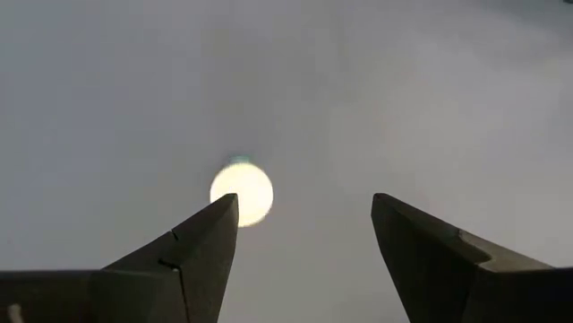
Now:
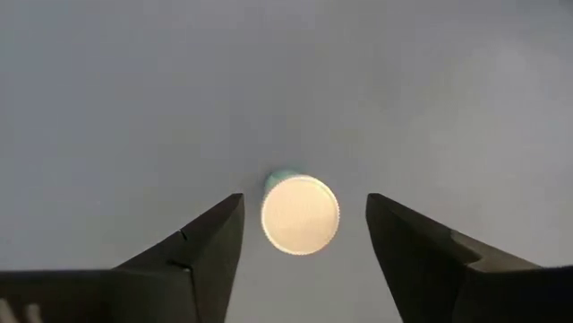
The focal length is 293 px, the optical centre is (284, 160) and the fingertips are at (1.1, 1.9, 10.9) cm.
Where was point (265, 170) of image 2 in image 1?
[222, 158]
